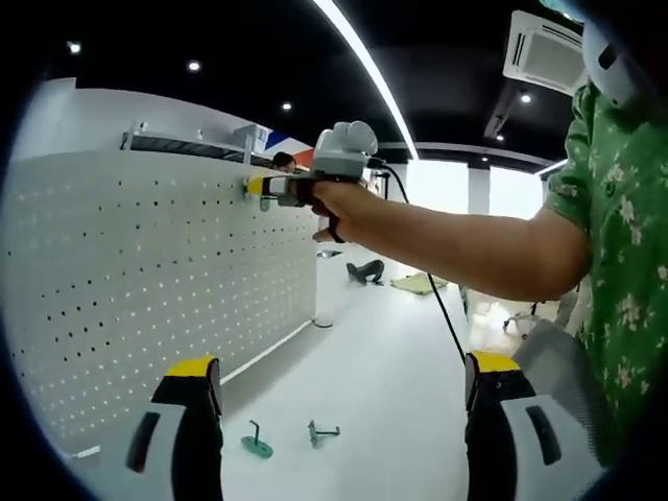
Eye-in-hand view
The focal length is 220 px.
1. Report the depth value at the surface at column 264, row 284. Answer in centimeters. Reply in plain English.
The distance between the lens and the surface at column 264, row 284 is 40 cm.
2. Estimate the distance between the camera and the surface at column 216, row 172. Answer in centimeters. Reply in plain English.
The range from the camera to the surface at column 216, row 172 is 27 cm.
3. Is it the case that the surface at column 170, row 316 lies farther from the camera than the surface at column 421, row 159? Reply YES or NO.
NO
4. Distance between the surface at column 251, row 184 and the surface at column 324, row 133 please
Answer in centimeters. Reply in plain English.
The 3D distance between the surface at column 251, row 184 and the surface at column 324, row 133 comes to 13 cm.
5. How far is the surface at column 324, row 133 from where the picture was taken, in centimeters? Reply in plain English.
The camera is separated from the surface at column 324, row 133 by 26 cm.
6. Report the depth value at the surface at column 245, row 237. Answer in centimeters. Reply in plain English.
The estimated depth of the surface at column 245, row 237 from the camera is 35 cm.
